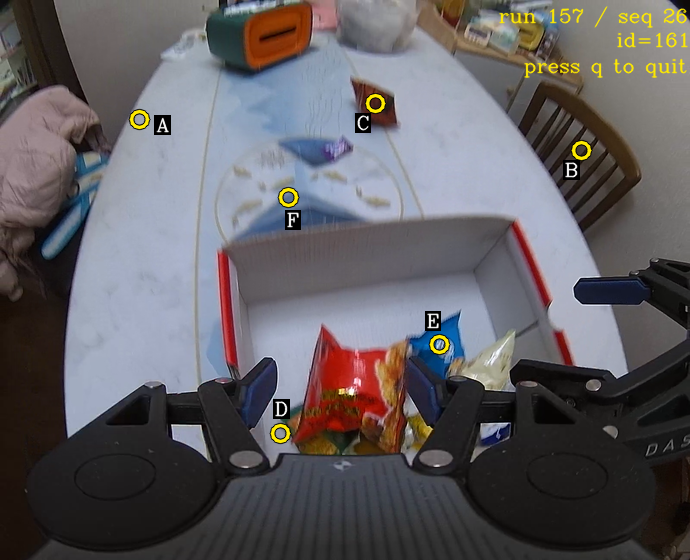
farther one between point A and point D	point A
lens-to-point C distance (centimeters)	44
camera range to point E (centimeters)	29
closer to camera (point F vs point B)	point F
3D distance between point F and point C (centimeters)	21
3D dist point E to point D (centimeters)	17
